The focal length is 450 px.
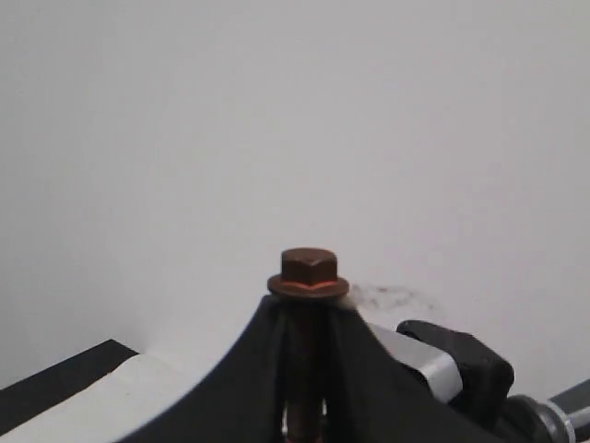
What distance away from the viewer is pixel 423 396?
7.4cm

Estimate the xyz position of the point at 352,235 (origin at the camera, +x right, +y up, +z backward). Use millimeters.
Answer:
(85, -51, -678)

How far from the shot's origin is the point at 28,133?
870 mm

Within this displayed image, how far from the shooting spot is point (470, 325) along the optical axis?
2.090 ft

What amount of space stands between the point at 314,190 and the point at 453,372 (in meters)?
0.465

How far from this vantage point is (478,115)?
59.6 centimetres

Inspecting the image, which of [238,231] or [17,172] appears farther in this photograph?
[17,172]

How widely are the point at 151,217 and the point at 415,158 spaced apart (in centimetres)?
46.1

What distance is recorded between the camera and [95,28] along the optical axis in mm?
790

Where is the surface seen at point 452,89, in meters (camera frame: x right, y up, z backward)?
(0.206, 0.147, -0.603)

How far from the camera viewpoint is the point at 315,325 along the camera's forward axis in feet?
0.354

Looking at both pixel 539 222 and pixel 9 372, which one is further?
pixel 9 372

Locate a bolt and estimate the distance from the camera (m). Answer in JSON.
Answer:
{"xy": [310, 274], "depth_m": 0.109}

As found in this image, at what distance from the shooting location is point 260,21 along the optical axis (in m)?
0.685

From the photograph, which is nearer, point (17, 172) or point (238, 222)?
point (238, 222)

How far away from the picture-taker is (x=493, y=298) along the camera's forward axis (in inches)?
24.47

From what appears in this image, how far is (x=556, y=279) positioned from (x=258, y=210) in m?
0.427

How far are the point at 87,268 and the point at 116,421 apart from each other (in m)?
0.302
